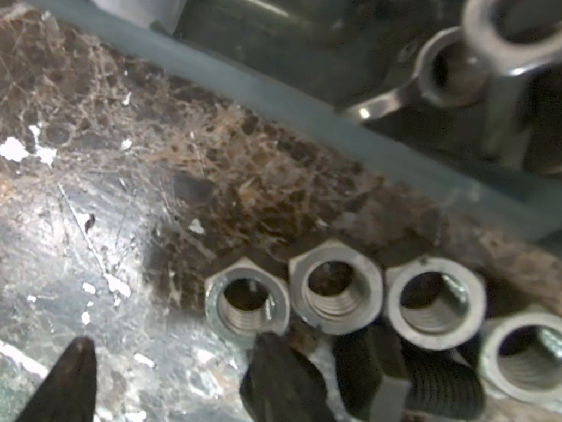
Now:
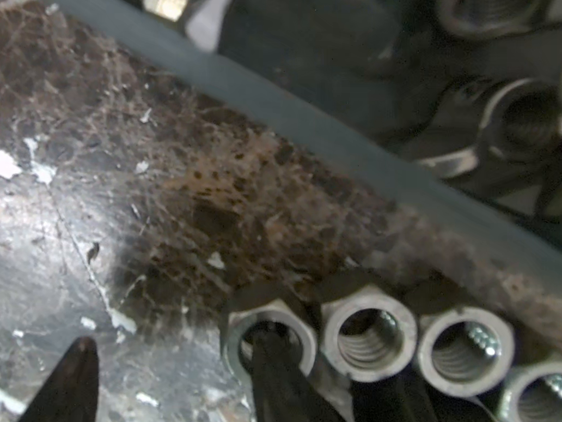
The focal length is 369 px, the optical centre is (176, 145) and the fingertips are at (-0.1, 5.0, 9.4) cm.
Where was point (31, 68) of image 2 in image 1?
[32, 66]
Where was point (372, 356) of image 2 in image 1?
[344, 310]
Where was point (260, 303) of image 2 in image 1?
[233, 261]
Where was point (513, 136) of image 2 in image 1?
[449, 83]
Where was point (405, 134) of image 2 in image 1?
[356, 95]
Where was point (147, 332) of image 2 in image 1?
[140, 295]
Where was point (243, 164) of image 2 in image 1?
[214, 136]
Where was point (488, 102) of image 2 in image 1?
[419, 54]
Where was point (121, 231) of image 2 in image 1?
[112, 203]
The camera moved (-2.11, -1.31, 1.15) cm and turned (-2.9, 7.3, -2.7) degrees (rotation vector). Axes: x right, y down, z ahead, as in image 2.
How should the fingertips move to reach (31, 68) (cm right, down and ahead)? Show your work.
Match in image 1: (32, 66)
Lens distortion: small
Without the rotation = (32, 66) rotated by (2.9, -7.3, 2.7) degrees = (-23, 32)
Shift in x = -23 - 31 = -54 px
Pixels from centre = -23 - 176 = -199 px
Depth = (focal length * move right - pixels from centre * move ahead) / shift = (369 * (-2.11) - (-199) * 1.15) / (-54) = (-778.59 - (-228.85)) / (-54) = -549.74 / (-54) = 10.2 cm
Right of the camera = (x - centre x) * depth / focal length = (31 - 176) * 10.2 / 369 = -4.0 cm
Down from the camera = (y - centre y) * depth / focal length = (68 - 145) * 10.2 / 369 = -2.1 cm
Offset = (right, down, depth) - fingertips = (-4.0, -2.1, 10.2) - (-0.1, 5.0, 9.4) = (-3.9, -7.1, 0.8) cm
Between the fingers? no
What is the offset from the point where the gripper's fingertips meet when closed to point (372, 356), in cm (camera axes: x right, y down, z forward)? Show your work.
Match in image 1: (344, 310)
Lens distortion: small
Without the rotation = (344, 310) rotated by (2.9, -7.3, 2.7) degrees = (280, 287)
Shift in x = 280 - 372 = -92 px
Pixels from centre = 280 - 176 = 104 px
Depth = (focal length * move right - pixels from centre * move ahead) / shift = (369 * (-2.11) - 104 * 1.15) / (-92) = (-778.59 - 119.6) / (-92) = -898.19 / (-92) = 9.8 cm
Right of the camera ~ 5.2 cm
Down from the camera ~ 5.3 cm
Offset = (right, down, depth) - fingertips = (5.2, 5.3, 9.8) - (-0.1, 5.0, 9.4) = (5.3, 0.3, 0.4) cm
Between the fingers? no
